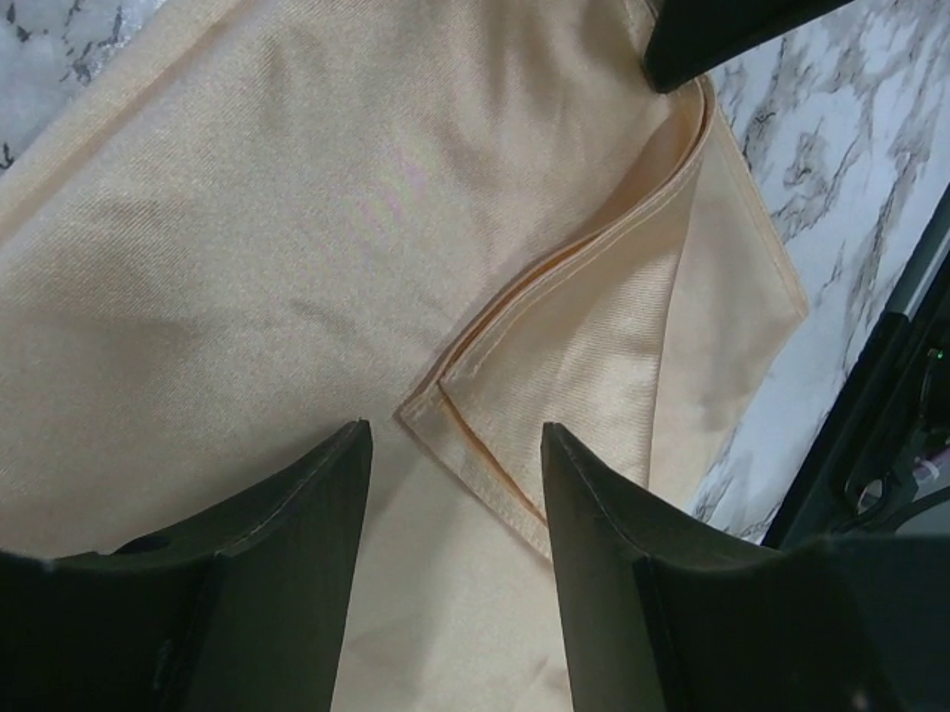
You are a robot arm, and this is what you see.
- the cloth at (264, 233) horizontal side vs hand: Left
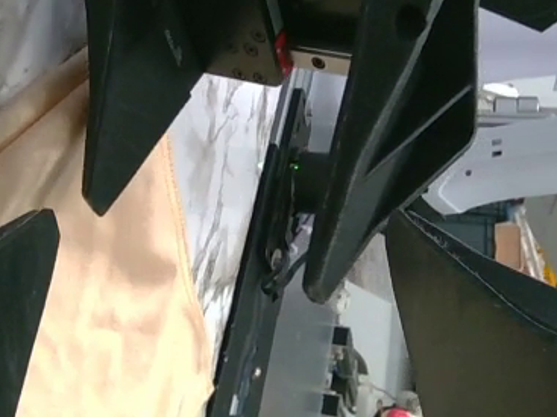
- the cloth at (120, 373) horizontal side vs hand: Left
